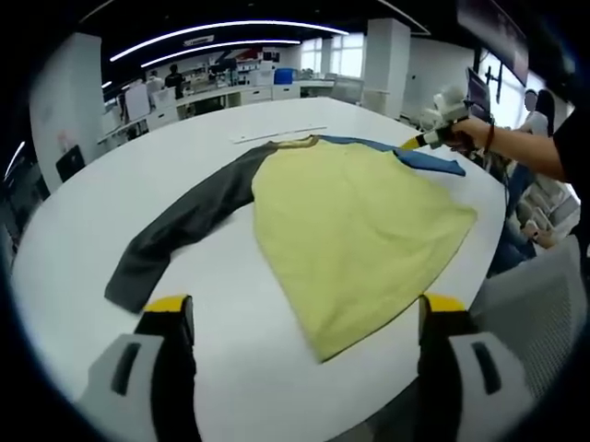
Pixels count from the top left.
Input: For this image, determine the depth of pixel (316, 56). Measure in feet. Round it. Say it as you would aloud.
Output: sixteen feet
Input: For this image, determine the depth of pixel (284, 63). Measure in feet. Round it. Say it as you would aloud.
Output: sixteen feet
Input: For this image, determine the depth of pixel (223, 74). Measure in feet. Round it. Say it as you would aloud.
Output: fourteen feet
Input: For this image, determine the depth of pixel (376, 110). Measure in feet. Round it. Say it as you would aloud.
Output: twelve feet
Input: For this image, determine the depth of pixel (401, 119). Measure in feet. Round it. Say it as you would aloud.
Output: thirteen feet
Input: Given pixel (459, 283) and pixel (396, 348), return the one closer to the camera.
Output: pixel (396, 348)
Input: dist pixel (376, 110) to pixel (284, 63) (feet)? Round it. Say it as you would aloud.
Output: twelve feet
